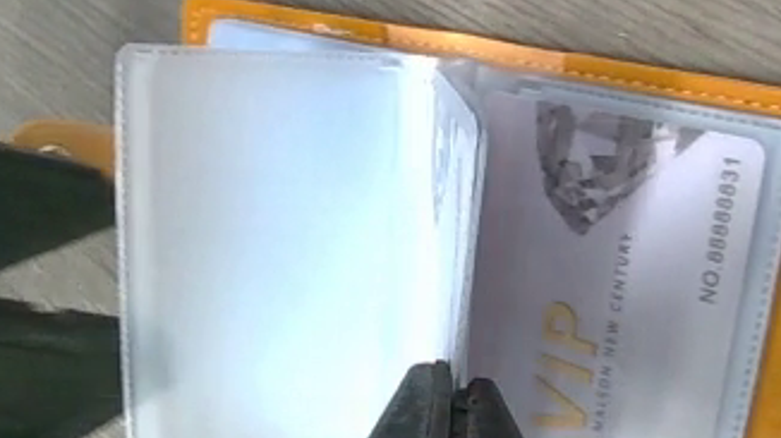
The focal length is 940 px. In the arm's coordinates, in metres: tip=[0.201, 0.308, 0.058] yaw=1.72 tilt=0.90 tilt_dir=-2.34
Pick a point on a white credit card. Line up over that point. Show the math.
White credit card: at (616, 216)
Spot straight below the gripper: (563, 349)
Gap right in the picture ≈ 0.010 m
Gap up in the picture ≈ 0.026 m
Picture right, in the arm's axes = (cos(yaw), sin(yaw)) = (cos(1.72), sin(1.72)) = (-0.149, 0.989)
Picture up, in the arm's axes = (-sin(yaw), cos(yaw)) = (-0.989, -0.149)
Move = gap right × picture right + gap up × picture up = 0.010 × (-0.149, 0.989) + 0.026 × (-0.989, -0.149) = (-0.027, 0.006) m
Goal = tip + move = (0.201, 0.308) + (-0.027, 0.006) = (0.174, 0.314) m
Length of the move = √((-0.027)² + 0.006²) = 0.028 m
Lined up before the move (within 0.02 m)? 0.028 ≥ 0.02, so no
